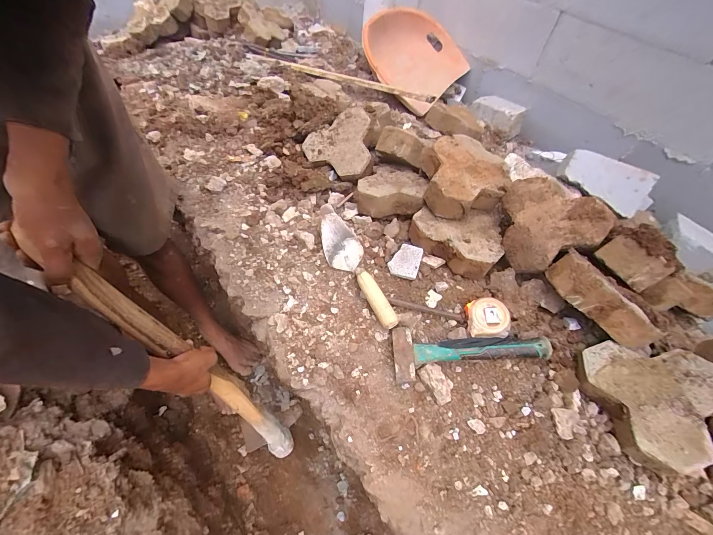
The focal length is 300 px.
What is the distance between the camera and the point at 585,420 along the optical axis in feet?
1.752

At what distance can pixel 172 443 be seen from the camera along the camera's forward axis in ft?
2.096

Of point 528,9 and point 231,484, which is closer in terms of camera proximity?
point 231,484

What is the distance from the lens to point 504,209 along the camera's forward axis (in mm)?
673

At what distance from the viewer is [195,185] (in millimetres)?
779

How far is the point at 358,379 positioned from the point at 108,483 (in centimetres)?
41.0

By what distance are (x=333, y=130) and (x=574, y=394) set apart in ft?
2.661

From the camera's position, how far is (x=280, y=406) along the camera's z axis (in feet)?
2.769

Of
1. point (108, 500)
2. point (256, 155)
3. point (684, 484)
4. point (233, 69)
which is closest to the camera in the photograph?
point (108, 500)

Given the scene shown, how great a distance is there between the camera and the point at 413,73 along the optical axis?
1294 mm

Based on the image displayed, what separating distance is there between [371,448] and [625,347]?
48.3cm

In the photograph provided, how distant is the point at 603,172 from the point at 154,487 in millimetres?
1196

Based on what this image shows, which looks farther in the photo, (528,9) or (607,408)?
(528,9)

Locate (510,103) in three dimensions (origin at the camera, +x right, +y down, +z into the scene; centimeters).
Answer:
(58.3, -62.0, 114.5)

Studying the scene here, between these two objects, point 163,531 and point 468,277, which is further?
point 468,277

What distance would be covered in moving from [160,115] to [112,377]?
2.925 ft

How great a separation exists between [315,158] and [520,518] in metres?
0.864

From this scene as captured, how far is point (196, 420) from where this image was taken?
780mm

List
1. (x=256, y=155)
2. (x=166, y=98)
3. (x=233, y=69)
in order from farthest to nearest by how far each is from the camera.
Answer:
(x=233, y=69), (x=166, y=98), (x=256, y=155)

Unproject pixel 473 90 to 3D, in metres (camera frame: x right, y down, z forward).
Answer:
(0.492, -0.741, 1.268)

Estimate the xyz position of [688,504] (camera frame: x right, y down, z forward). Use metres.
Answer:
(0.540, 0.385, 0.492)

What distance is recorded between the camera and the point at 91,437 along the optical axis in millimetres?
497

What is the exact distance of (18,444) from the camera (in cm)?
42.4
